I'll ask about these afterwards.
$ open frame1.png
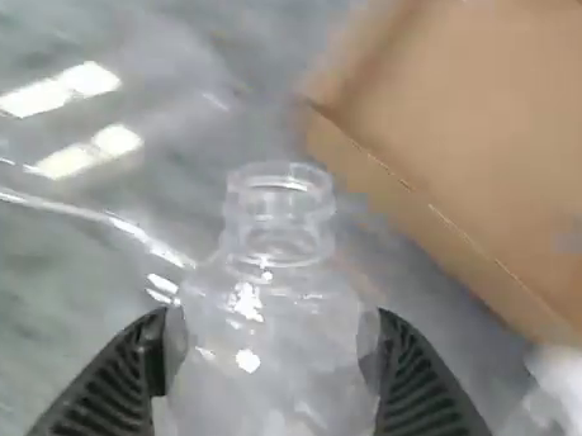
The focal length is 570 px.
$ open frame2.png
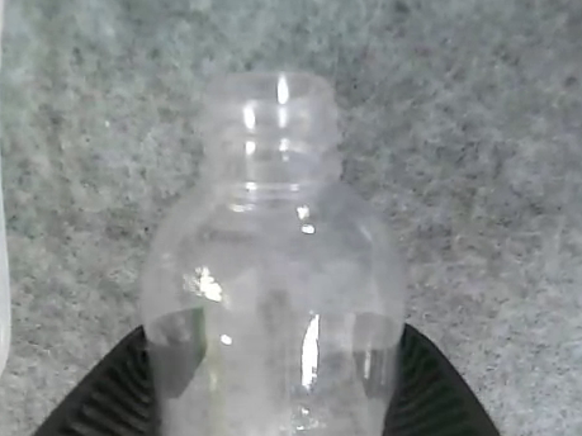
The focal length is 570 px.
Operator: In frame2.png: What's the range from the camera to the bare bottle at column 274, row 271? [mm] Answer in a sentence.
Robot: I'd estimate 123 mm.
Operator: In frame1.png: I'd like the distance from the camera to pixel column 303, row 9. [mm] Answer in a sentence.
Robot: Its depth is about 274 mm.
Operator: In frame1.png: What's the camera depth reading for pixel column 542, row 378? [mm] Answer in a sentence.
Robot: Its depth is about 261 mm.
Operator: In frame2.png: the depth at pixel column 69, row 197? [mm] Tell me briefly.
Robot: Maybe 140 mm.
